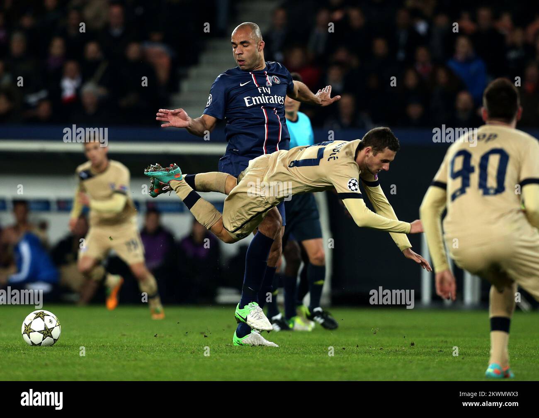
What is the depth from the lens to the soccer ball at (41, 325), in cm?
703.1
